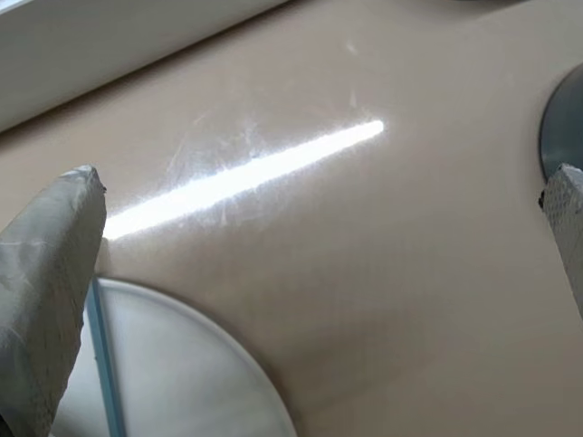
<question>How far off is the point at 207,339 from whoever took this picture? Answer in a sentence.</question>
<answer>The z-distance from the camera to the point at 207,339 is 30.3 cm.</answer>
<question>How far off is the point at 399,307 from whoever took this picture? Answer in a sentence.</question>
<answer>The z-distance from the camera to the point at 399,307 is 32.5 cm.</answer>
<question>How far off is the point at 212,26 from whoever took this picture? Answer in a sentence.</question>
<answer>The z-distance from the camera to the point at 212,26 is 28.9 cm.</answer>
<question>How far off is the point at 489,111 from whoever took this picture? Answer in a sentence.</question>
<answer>The z-distance from the camera to the point at 489,111 is 33.4 cm.</answer>
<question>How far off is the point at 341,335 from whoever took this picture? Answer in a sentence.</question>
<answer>The z-distance from the camera to the point at 341,335 is 32.1 cm.</answer>
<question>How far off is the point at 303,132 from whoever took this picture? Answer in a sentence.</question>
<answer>The z-distance from the camera to the point at 303,132 is 32.0 cm.</answer>
